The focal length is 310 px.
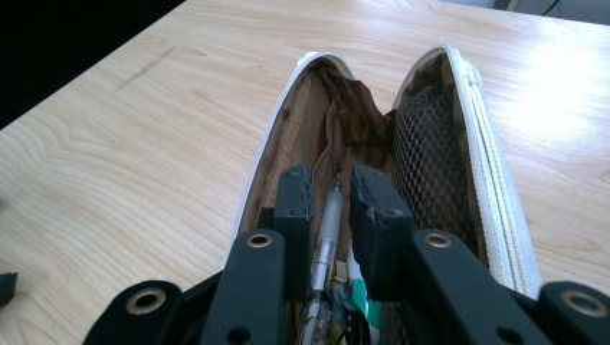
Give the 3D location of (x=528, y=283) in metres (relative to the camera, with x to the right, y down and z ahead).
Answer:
(0.049, 0.024, 0.068)

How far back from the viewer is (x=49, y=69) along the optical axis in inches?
31.68

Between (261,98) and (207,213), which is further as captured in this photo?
(261,98)

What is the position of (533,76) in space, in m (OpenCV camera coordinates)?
(0.201, -0.084, 0.271)

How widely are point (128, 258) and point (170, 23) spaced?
329 millimetres

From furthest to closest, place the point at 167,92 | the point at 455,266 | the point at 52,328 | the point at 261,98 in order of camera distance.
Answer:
the point at 167,92, the point at 261,98, the point at 52,328, the point at 455,266

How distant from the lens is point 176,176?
260 millimetres

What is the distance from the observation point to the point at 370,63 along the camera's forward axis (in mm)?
310

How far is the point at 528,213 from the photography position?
0.201m

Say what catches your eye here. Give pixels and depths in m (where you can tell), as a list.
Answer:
- white zippered pencil case (497, 194): 0.085 m
- silvery pen (330, 222)

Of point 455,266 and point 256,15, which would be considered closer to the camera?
point 455,266

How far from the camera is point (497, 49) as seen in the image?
0.298 metres

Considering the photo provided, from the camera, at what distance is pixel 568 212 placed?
198mm

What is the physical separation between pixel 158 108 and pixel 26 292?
0.604 feet

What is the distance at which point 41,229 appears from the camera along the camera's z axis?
0.247 m

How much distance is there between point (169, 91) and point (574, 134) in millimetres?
363

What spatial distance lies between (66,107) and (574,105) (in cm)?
48.2

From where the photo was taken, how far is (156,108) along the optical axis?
315mm
